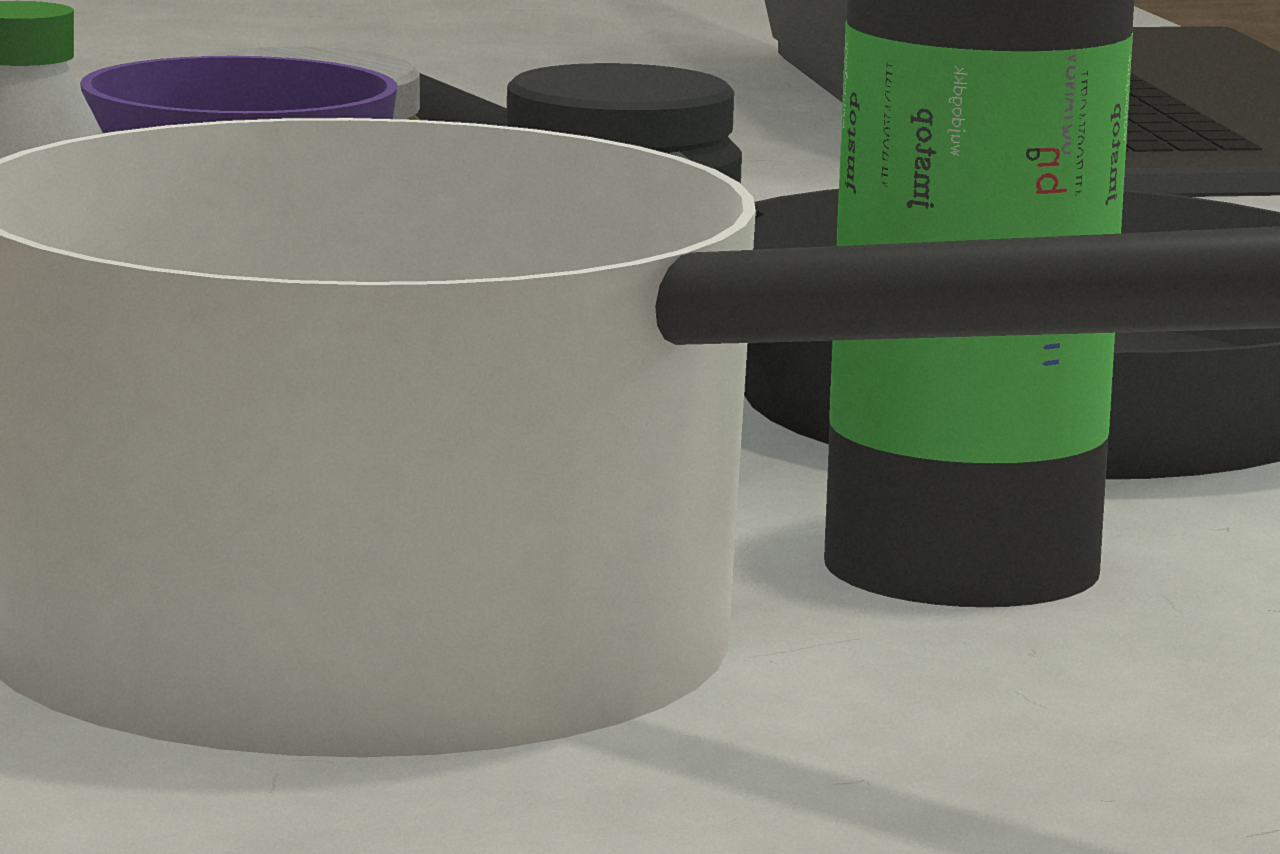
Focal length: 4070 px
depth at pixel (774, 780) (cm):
95.1
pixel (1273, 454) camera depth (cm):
122.9
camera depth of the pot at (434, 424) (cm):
93.8
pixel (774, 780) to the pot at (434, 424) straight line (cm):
11.5
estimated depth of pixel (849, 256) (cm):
93.4
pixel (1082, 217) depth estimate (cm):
106.6
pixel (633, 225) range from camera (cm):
109.2
